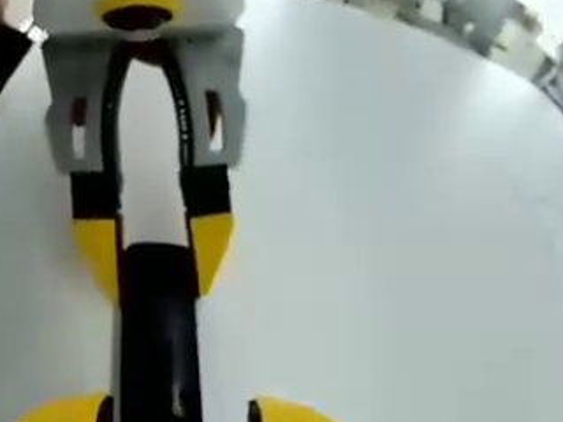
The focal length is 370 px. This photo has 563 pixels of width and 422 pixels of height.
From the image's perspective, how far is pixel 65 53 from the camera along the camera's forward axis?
0.422 ft

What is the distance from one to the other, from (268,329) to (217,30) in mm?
150

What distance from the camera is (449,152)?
380 mm

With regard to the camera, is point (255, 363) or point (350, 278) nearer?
point (255, 363)

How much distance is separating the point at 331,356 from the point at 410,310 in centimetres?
7.0

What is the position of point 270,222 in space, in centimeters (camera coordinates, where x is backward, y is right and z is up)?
(-24.1, -0.7, -0.7)

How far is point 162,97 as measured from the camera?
294 millimetres

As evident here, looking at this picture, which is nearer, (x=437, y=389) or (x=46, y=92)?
(x=437, y=389)

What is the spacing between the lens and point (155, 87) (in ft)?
0.993

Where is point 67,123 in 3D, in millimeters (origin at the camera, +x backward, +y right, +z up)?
(-140, -91, 39)

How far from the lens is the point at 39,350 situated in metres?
0.145

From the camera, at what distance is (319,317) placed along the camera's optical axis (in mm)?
209

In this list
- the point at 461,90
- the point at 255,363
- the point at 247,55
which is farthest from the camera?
the point at 461,90

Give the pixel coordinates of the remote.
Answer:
(164, 401)

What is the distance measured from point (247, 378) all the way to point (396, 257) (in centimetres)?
13.8

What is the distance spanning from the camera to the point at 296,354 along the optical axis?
0.626 feet

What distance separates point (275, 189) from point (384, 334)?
0.403 ft

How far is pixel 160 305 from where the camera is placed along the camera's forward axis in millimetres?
169
